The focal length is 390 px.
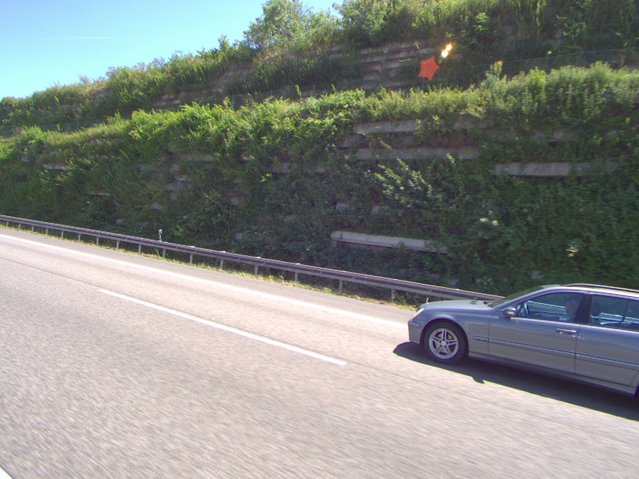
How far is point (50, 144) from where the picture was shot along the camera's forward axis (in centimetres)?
3374

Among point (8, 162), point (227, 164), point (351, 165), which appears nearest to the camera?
point (351, 165)

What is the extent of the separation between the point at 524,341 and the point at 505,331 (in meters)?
0.26

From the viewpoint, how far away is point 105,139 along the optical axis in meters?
30.0

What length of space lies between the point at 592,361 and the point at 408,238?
1113 centimetres

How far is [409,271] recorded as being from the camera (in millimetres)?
15136

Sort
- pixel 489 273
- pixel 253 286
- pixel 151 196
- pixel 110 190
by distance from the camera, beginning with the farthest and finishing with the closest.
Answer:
pixel 110 190, pixel 151 196, pixel 489 273, pixel 253 286

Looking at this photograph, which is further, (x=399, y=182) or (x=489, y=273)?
(x=399, y=182)

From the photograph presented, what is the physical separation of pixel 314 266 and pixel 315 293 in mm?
3969

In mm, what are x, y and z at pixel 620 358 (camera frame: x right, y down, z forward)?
(3733, 1416, 4780)

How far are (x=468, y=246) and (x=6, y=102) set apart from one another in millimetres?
67247

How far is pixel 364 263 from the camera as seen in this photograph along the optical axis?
16.6 m

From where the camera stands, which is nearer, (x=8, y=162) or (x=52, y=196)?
(x=52, y=196)

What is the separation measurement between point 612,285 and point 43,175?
37297 mm

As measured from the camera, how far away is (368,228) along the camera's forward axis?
16917 mm

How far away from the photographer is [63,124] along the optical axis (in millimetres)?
44117

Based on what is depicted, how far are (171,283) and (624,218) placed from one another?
45.5 ft

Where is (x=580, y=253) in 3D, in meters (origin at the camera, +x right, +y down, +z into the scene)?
(8.40, 0.44, 12.49)

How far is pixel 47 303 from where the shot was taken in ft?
21.9

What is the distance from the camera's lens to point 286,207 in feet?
62.3

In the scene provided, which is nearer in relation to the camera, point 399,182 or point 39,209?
point 399,182

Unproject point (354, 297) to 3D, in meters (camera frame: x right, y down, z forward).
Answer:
(1.19, 1.90, 13.39)

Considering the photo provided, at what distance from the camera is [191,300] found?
871 cm
